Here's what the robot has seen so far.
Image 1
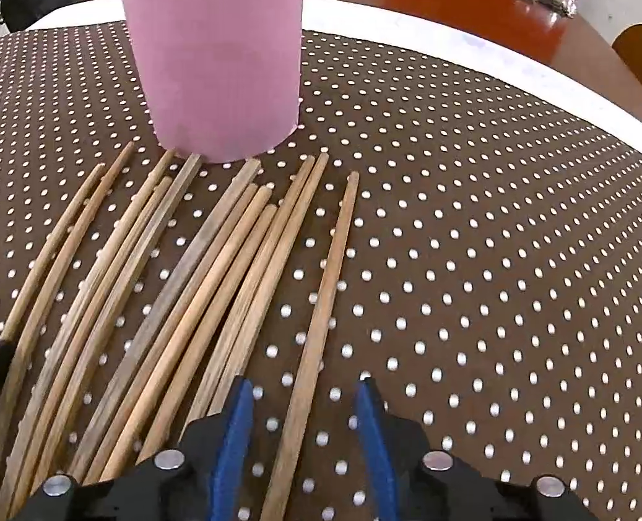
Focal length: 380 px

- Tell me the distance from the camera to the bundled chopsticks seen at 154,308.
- Its depth is about 13 centimeters.
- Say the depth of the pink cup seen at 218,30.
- I'd estimate 13 centimeters.
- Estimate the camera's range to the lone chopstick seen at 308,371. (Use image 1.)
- The depth is 13 centimeters.
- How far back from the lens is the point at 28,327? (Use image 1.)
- Maybe 12 centimeters.
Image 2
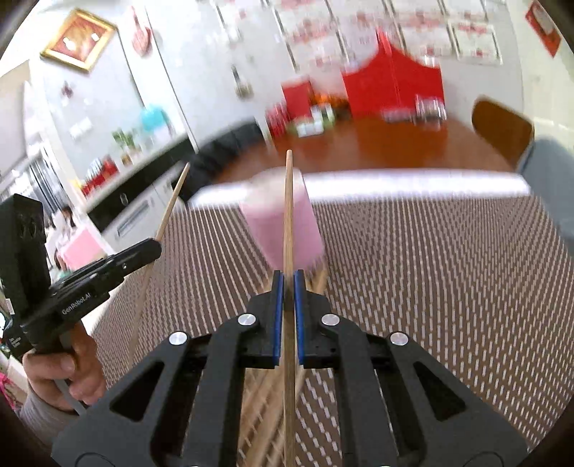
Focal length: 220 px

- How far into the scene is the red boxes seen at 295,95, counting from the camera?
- 88 centimeters or so.
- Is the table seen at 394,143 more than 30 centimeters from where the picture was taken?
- Yes
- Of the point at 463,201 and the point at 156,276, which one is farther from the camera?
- That's the point at 156,276.
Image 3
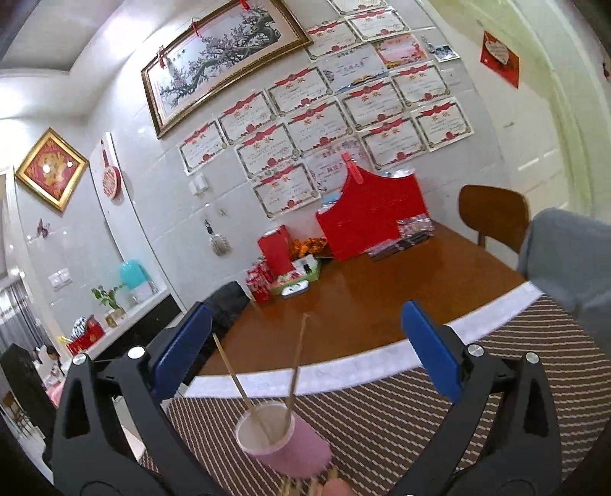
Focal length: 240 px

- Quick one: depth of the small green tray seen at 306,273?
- Estimated at 88 centimeters.
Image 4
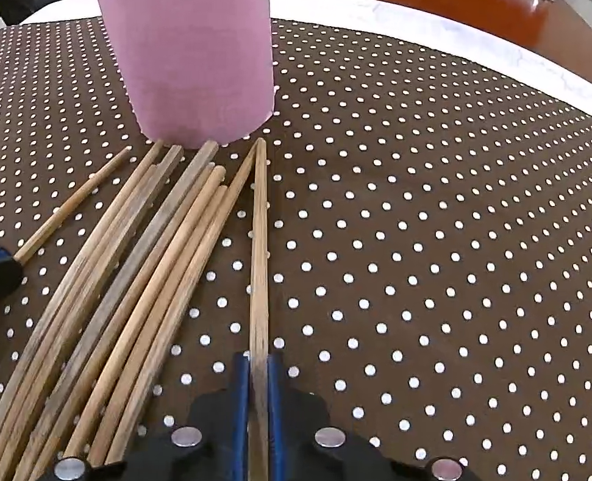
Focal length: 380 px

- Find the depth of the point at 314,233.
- Looks like 16 centimeters.
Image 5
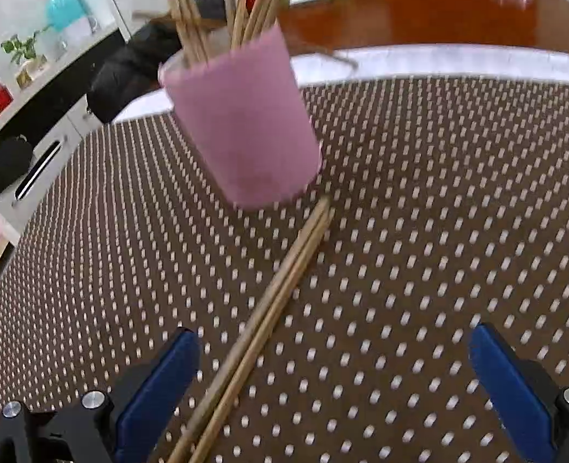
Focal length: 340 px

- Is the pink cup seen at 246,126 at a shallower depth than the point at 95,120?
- Yes
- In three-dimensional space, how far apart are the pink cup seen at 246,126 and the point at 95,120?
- Approximately 126 centimeters.
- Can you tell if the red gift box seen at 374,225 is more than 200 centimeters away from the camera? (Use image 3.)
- No
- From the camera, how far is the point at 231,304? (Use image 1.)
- Somewhere near 14 centimeters.
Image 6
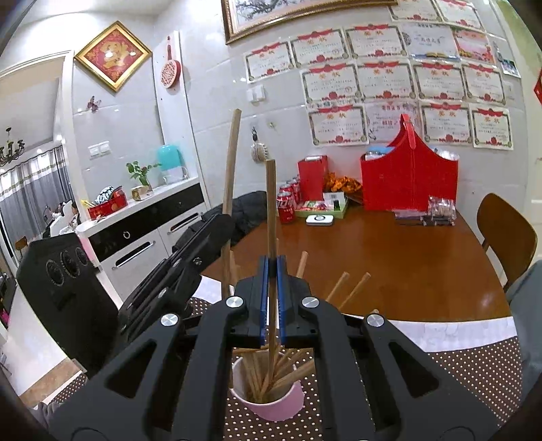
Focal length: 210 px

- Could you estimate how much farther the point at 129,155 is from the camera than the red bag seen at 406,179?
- 56 centimeters more distance.
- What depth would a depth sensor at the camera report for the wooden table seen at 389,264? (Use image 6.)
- The depth is 47 centimeters.
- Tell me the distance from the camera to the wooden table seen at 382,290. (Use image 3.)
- Approximately 59 centimeters.
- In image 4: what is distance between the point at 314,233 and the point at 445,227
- About 6 centimeters, straight-line.
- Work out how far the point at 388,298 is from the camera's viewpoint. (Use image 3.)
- Maybe 54 centimeters.
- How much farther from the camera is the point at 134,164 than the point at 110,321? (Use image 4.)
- It's 5 centimeters farther away.
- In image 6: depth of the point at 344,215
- Estimated at 79 centimeters.
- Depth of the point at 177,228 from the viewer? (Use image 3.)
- About 123 centimeters from the camera.
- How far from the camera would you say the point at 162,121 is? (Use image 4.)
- Its depth is about 18 centimeters.
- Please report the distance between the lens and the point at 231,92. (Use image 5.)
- It's about 17 centimeters away.
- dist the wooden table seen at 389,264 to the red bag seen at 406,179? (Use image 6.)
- Somewhere around 38 centimeters.
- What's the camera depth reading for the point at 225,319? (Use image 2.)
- Close to 26 centimeters.
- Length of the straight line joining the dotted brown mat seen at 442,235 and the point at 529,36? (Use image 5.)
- Best guess: 37 centimeters.
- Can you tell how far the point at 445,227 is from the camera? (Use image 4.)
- The depth is 16 centimeters.
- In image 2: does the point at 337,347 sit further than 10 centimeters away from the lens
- No
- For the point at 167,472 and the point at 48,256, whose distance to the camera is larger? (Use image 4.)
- The point at 48,256 sits farther back.
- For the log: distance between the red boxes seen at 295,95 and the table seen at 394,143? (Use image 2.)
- Roughly 56 centimeters.
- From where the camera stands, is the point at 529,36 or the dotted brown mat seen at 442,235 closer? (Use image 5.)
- The dotted brown mat seen at 442,235 is nearer the lens.
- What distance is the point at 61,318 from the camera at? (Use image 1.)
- Depth: 13 centimeters.
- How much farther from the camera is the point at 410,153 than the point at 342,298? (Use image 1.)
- My estimate is 5 centimeters.
